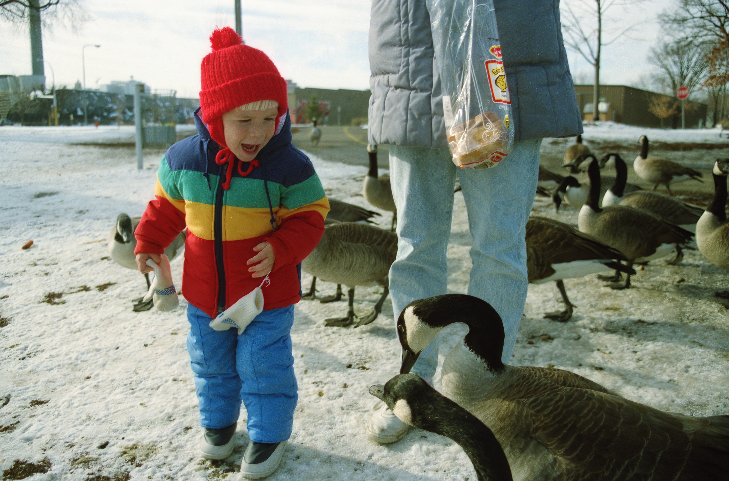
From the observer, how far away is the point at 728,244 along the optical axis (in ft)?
12.5

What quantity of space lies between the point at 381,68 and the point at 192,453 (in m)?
1.90

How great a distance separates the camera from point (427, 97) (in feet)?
6.69

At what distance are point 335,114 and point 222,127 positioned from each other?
24.0 metres

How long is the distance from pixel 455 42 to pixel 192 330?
5.20ft

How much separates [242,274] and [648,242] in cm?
375

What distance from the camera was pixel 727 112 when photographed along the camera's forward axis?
64.2 feet

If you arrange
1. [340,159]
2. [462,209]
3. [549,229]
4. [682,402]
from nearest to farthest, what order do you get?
[682,402] < [549,229] < [462,209] < [340,159]

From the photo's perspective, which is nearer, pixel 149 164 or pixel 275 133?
pixel 275 133

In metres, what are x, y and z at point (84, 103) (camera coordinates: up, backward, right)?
(1.51, -5.45, -3.09)

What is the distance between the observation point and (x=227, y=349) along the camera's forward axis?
2125 millimetres

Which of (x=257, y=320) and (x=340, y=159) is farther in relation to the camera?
(x=340, y=159)

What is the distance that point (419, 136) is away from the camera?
2.06m

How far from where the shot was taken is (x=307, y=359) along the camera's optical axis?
301 centimetres

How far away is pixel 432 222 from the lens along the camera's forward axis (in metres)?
2.31

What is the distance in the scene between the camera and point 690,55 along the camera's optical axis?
20.4 metres

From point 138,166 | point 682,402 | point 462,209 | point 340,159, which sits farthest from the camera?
point 340,159

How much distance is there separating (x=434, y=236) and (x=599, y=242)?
83.1 inches

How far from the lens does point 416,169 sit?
2.25 metres

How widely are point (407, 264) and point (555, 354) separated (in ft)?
4.42

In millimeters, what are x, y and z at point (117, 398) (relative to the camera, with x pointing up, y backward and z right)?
(-830, -2577, -1292)

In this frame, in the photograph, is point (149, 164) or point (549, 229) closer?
point (549, 229)

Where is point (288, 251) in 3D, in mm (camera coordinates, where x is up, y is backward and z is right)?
(-43, -1949, -303)
